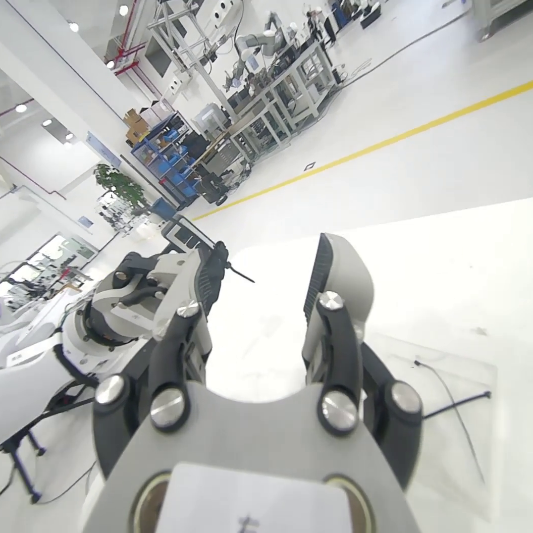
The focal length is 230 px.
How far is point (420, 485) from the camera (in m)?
0.178
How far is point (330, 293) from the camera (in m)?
0.087
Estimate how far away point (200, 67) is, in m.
3.586
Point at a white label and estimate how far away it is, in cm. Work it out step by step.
Location: (206, 498)
Opposite edges: (165, 497), (347, 497)
Apparent size = 347 - 165 = 182 px
Actual size ≈ 3.6 cm
Distance = focal length * actual size / apparent size = 230 * 3.6 / 182 = 4.5 cm
